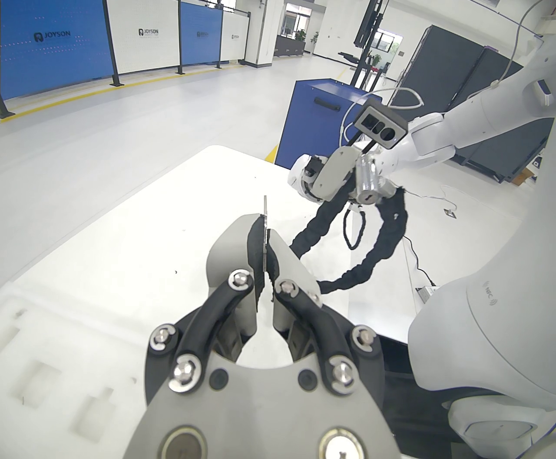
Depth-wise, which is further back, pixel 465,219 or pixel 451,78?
Pixel 451,78.
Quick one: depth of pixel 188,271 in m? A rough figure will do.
0.4 meters.
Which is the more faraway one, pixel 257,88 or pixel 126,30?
Pixel 257,88.
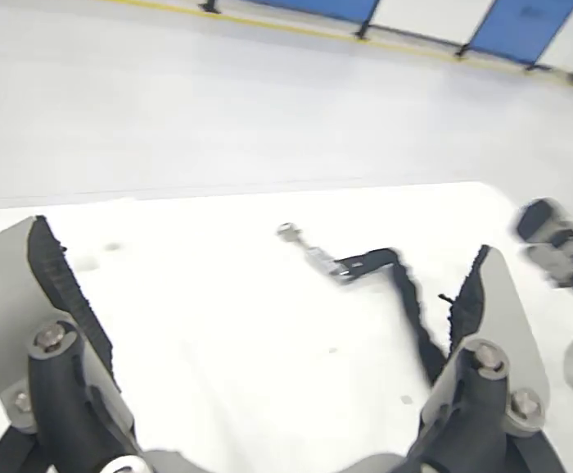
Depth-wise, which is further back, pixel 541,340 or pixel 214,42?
Pixel 214,42.
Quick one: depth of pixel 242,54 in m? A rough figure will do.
2.4 meters.
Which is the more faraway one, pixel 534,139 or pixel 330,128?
Pixel 534,139.
